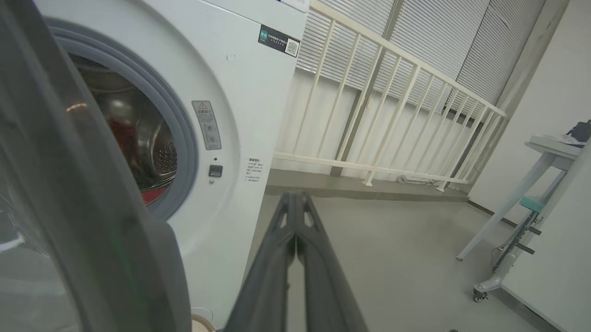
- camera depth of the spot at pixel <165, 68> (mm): 294
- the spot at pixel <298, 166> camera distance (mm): 1714
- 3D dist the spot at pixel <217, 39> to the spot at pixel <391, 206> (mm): 1688
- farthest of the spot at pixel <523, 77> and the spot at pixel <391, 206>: spot at pixel <523, 77>
